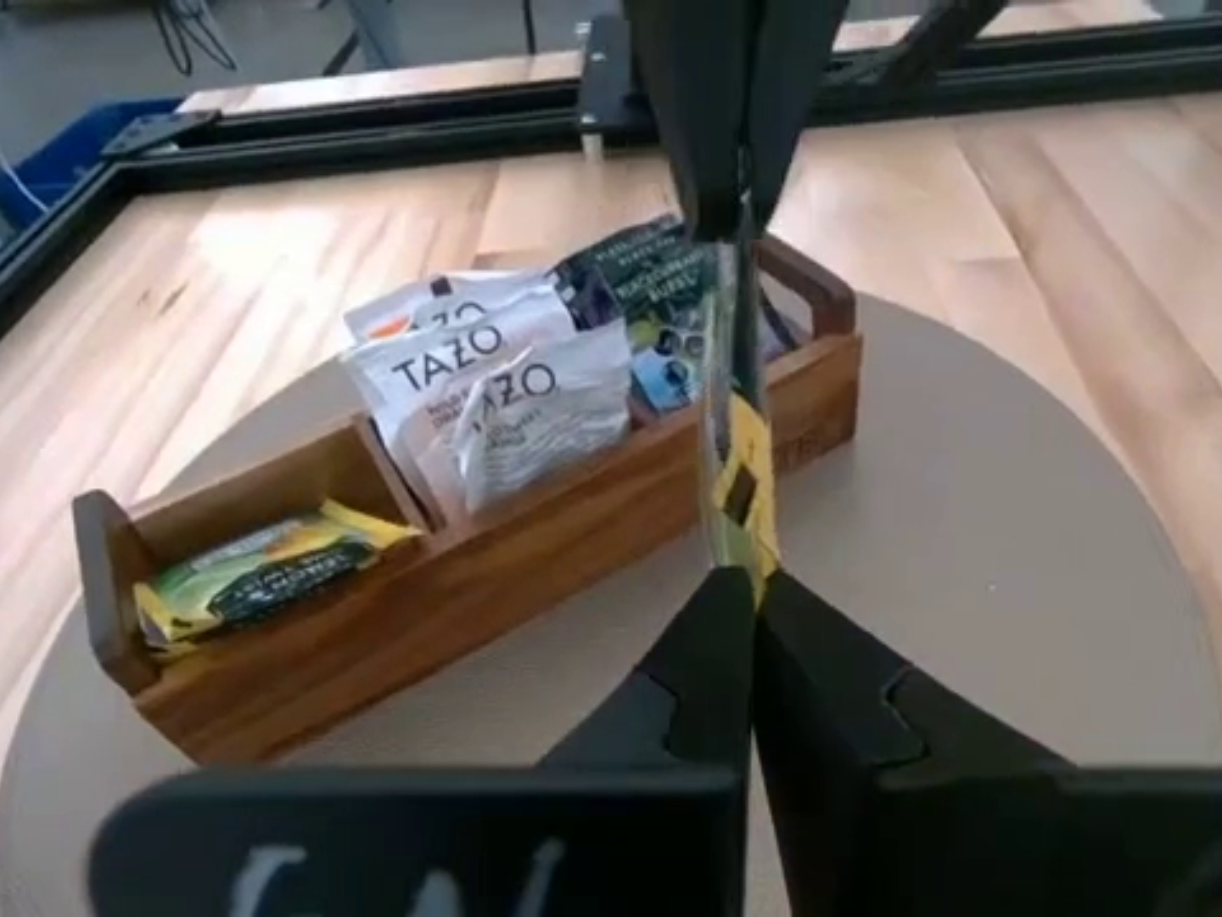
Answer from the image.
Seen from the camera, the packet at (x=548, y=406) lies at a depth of 24.2 cm.
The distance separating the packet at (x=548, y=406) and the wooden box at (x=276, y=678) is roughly 10.6 cm.
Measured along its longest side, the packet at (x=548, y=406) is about 5.5 cm.
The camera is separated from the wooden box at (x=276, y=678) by 22.4 cm.
